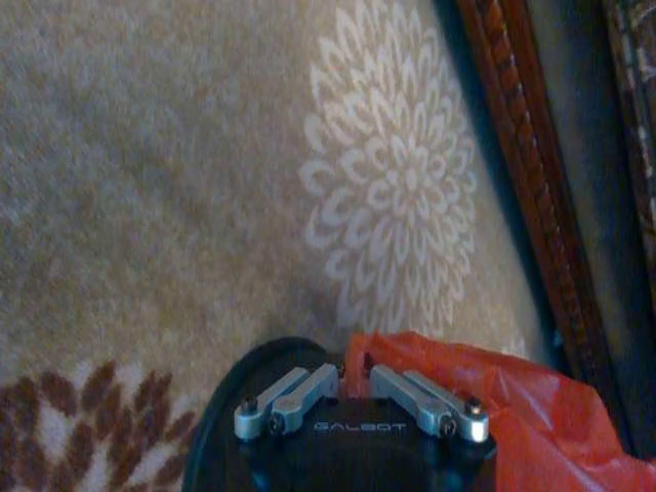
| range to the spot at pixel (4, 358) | 24.2 cm |
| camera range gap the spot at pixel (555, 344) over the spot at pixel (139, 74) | 66.9 cm |
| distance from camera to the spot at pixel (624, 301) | 66.3 cm |
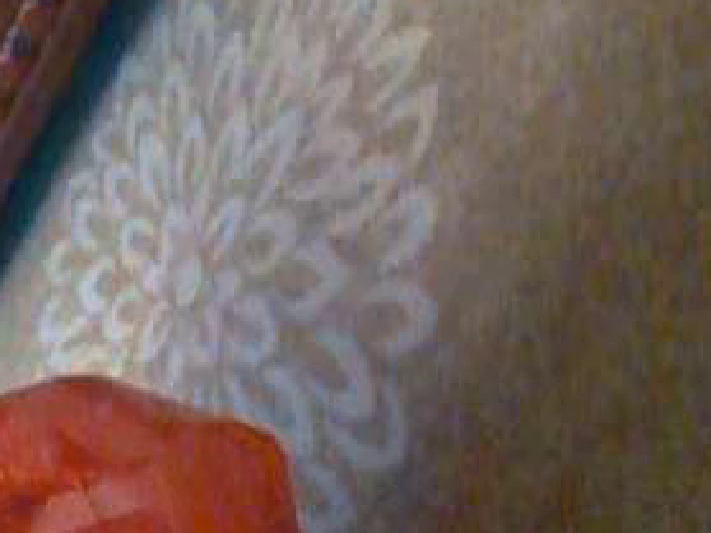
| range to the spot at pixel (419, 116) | 51.3 cm |
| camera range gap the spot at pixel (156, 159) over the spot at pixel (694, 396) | 30.1 cm |
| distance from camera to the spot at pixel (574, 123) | 44.6 cm |
